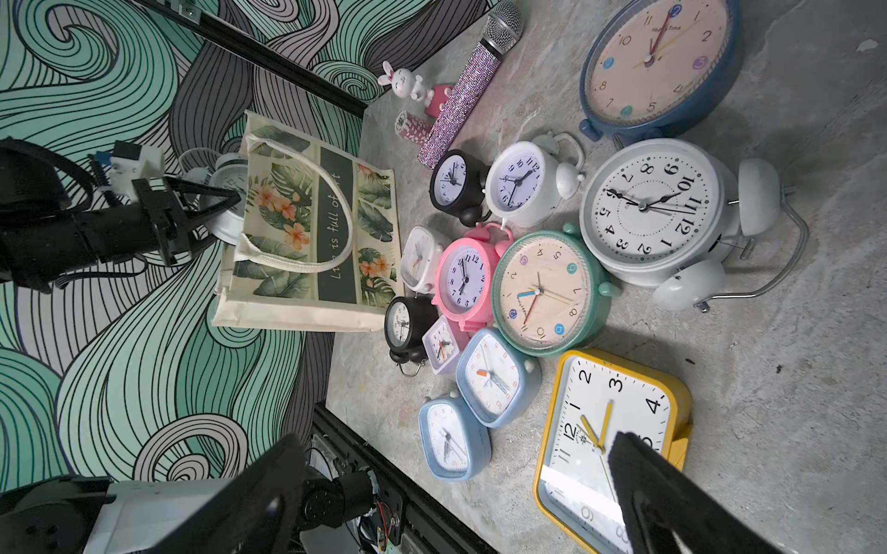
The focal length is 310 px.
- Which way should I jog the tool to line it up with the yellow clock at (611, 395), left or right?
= right
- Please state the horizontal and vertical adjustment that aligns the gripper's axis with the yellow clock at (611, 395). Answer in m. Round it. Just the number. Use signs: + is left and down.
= (-0.14, +0.12)
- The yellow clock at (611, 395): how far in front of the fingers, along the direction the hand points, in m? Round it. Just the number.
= 0.14
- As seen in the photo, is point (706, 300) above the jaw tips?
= yes
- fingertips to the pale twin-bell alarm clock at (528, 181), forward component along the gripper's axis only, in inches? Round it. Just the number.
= 12
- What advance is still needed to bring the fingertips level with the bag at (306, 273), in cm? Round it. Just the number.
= 35
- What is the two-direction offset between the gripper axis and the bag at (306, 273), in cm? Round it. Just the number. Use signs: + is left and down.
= (+22, +12)
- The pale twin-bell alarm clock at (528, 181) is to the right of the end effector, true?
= yes
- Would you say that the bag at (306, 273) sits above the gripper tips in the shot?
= yes
